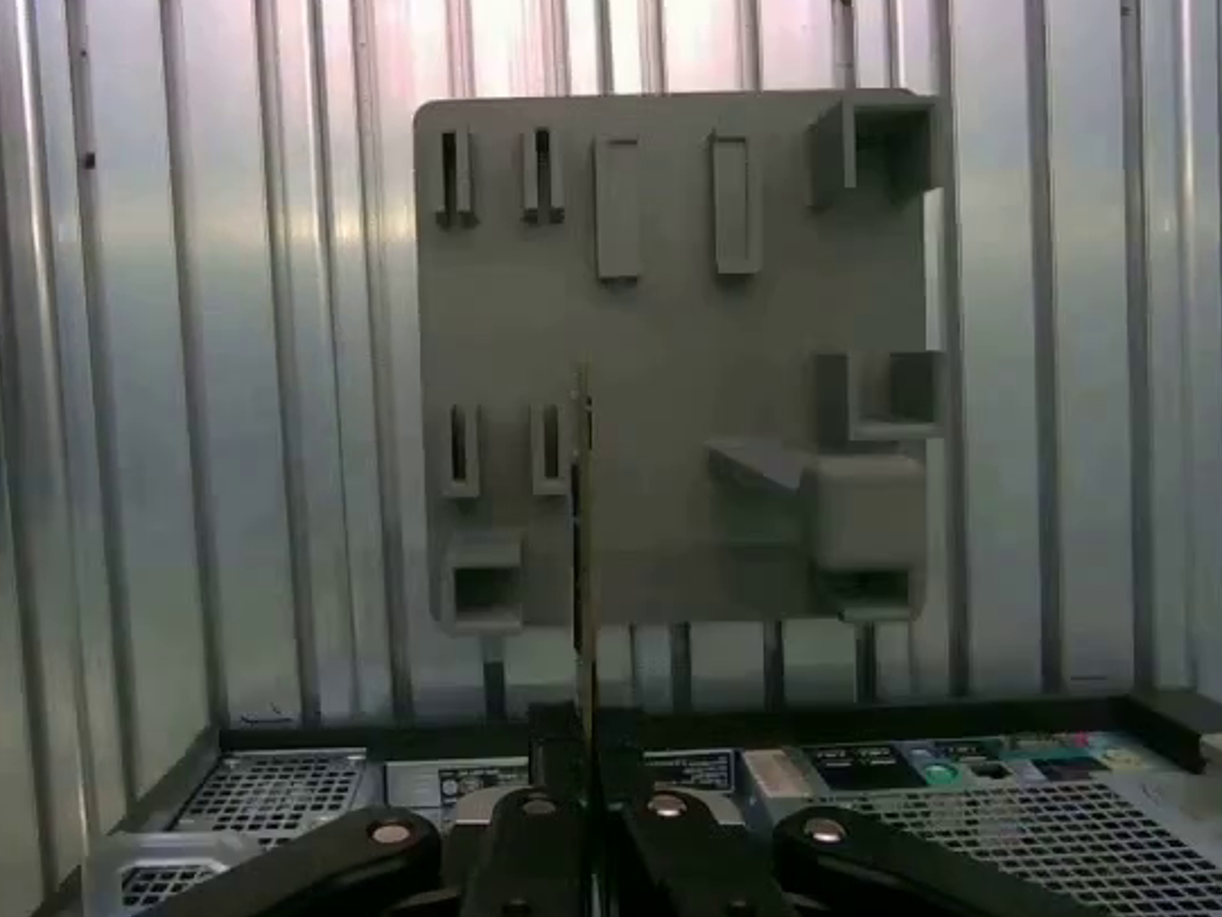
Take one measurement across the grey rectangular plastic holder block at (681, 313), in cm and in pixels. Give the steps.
True size ≈ 21.5 cm
Edges: (676, 96), (689, 620)
Size in the image = √((689 - 676)² + (620 - 96)²) = 524 px
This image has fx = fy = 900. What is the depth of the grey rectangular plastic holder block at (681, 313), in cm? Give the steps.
Distance = focal length × true size / size in the image = 900 × 21.5 / 524 = 36.9 cm
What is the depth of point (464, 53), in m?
0.373
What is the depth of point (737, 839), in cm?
10.6
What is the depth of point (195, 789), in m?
0.345
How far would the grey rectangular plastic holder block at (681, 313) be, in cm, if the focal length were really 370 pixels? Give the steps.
Distance = focal length × true size / size in the image = 370 × 21.5 / 524 = 15.2 cm
